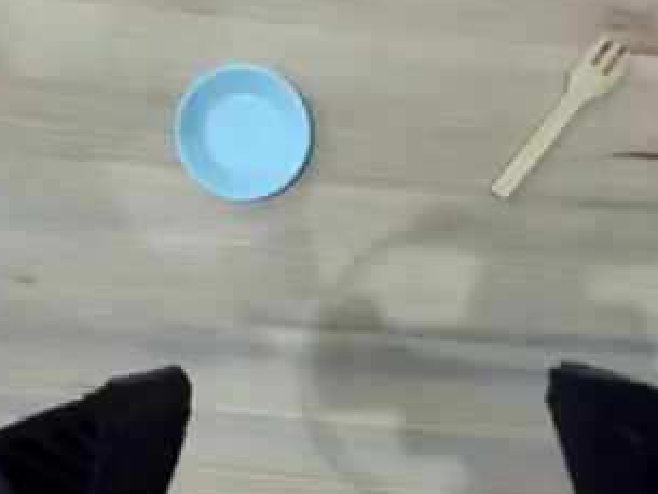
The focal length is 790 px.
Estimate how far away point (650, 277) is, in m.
0.479
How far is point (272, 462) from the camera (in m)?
0.491
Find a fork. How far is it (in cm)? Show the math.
Pixel: (564, 115)
Opposite edges: (496, 196), (622, 38)
Size in pixels = sqrt((622 - 496)**2 + (196 - 38)**2) = 202 px
Actual size ~ 11.8 cm
Distance = focal length * actual size / size in pixels = 790 * 11.8 / 202 = 46.1 cm
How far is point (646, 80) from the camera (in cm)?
46.7
